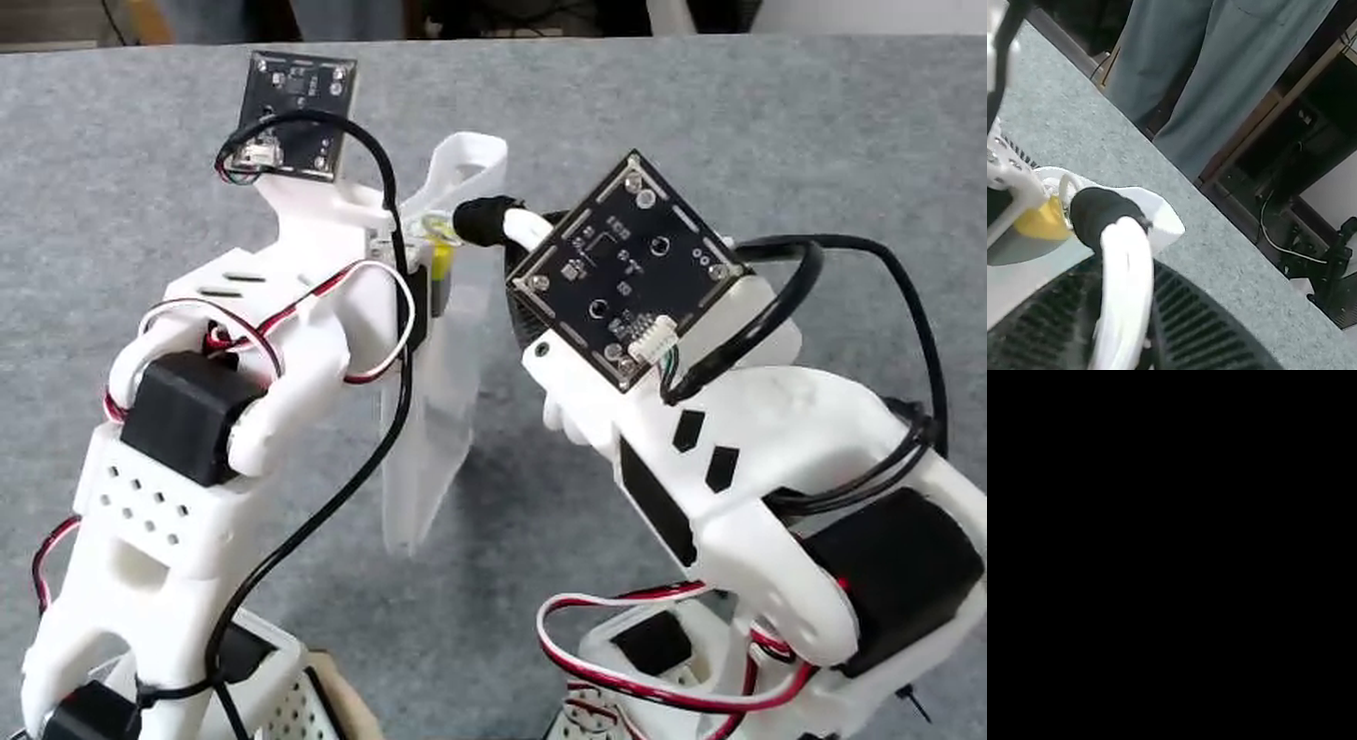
Looking through the camera, the surface at [1071, 353] is about eighty-seven millimetres away.
The camera is separated from the surface at [1244, 352] by eighty-eight millimetres.
The real-world distance between the surface at [1136, 337] and the surface at [1288, 207] is approximately one thousand seven hundred seventy-nine millimetres.
In this image, the depth of the surface at [1136, 337] is roughly one hundred two millimetres.
Judging by eye, the surface at [1090, 356] is one hundred millimetres from the camera.
Between the surface at [1288, 207] and the surface at [1091, 238], the more distant from the lens is the surface at [1288, 207].
The surface at [1114, 219] is at a depth of one hundred twenty-seven millimetres.
The real-world distance between the surface at [1090, 356] and the surface at [1091, 238] is approximately thirty-nine millimetres.
